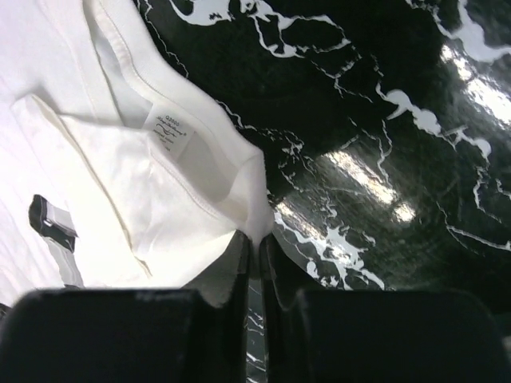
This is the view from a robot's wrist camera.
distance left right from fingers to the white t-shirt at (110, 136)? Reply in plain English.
Should be 4.0 inches left.
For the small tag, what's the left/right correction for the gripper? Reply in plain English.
Should be 2.0 inches left.
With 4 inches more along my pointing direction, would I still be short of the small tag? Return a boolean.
False
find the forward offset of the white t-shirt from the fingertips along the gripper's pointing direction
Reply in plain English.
About 3.7 inches along the axis.
